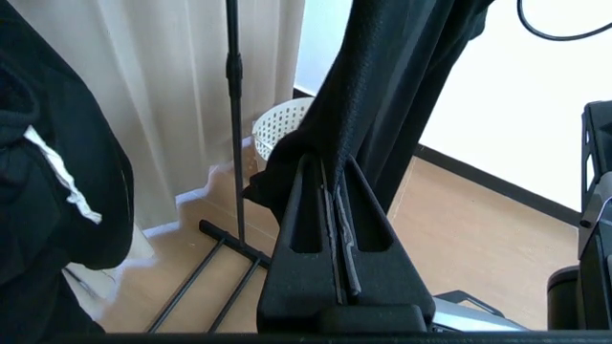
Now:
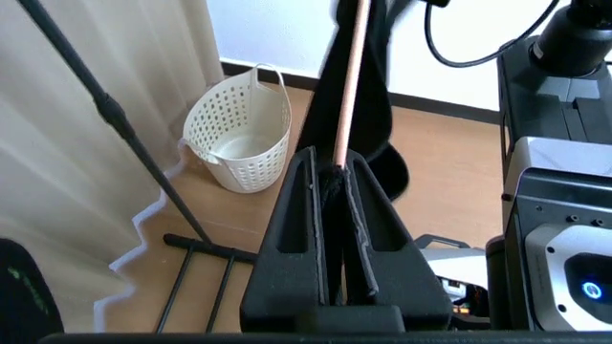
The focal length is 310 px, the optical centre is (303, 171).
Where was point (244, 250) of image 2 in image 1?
[268, 256]
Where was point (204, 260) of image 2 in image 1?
[229, 255]
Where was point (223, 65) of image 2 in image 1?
[294, 92]
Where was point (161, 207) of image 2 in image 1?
[203, 196]
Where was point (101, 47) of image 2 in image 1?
[219, 34]
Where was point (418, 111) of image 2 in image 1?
[466, 179]
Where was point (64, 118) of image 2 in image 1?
[172, 79]
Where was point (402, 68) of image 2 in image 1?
[460, 133]
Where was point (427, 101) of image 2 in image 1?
[478, 172]
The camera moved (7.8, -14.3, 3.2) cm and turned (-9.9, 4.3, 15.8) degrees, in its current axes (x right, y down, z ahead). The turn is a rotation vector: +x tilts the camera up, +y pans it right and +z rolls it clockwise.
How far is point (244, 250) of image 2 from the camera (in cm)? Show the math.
In image 1: (268, 256)
Lens distortion: small
Corrected for the turn = (268, 256) rotated by (9.9, -4.3, -15.8) degrees = (263, 211)
Disparity in y = 211 - 250 = -39 px
Pixels from centre = 211 - 171 = 40 px
Depth = (focal length * move down - pixels from centre * move ahead) / disparity = (310 * (-14.3) - 40 * 3.2) / (-39) = (-4433 - 128) / (-39) = -4561 / (-39) = 116.9 cm
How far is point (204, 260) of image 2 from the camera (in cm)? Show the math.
In image 1: (229, 255)
Lens distortion: small
Corrected for the turn = (229, 255) rotated by (9.9, -4.3, -15.8) degrees = (226, 221)
Disparity in y = 221 - 260 = -39 px
Pixels from centre = 221 - 171 = 50 px
Depth = (focal length * move down - pixels from centre * move ahead) / disparity = (310 * (-14.3) - 50 * 3.2) / (-39) = (-4433 - 160) / (-39) = -4593 / (-39) = 117.8 cm
